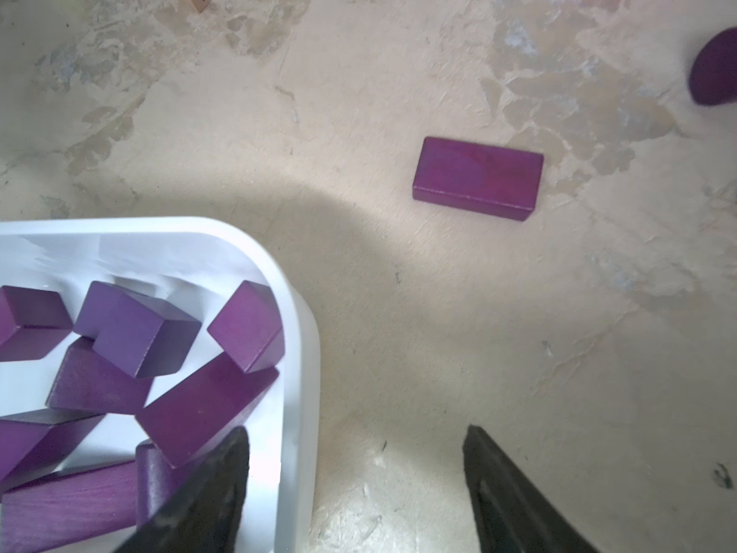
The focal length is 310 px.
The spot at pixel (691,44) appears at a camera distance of 17cm.
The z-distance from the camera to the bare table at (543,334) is 16cm.
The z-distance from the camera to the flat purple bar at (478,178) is 16cm.
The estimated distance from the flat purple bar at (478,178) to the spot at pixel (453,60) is 8cm.
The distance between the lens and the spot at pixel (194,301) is 18cm.
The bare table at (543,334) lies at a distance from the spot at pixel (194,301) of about 19cm.
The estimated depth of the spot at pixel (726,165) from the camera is 16cm.
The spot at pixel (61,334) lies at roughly 18cm from the camera.
